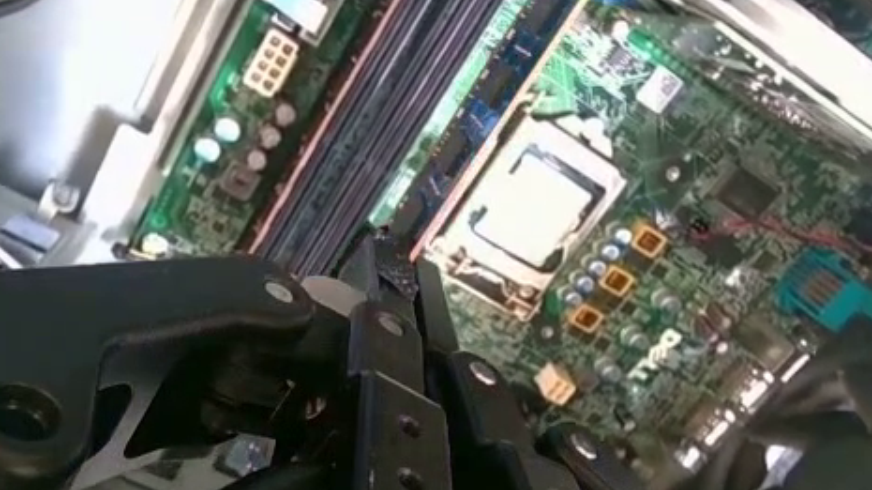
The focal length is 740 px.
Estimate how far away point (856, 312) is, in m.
0.261
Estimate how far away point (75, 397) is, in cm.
7.4
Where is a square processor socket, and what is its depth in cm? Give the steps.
Position in the image: (542, 194)
Edges: (474, 289), (580, 141)
Size in pixels = sqrt((580 - 474)^2 + (289 - 141)^2) = 182 px
Actual size: about 6.5 cm
Depth = focal length * actual size / size in pixels = 740 * 6.5 / 182 = 26.4 cm
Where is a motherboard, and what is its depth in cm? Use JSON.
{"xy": [659, 122], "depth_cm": 25.9}
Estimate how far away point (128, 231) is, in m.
0.273
